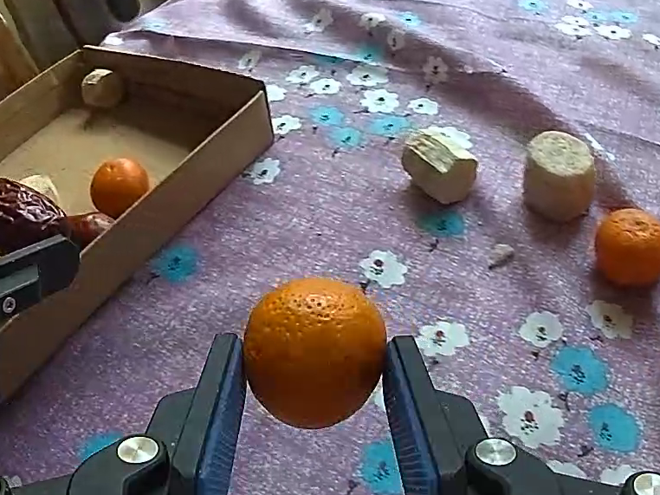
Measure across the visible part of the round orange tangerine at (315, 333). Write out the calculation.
Actual span ≈ 3.5 cm
Opposite edges: (315, 277), (315, 429)
Apparent span = 429 - 277 = 152 px
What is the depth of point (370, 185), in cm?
27.6
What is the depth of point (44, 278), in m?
0.165
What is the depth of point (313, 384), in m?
0.109
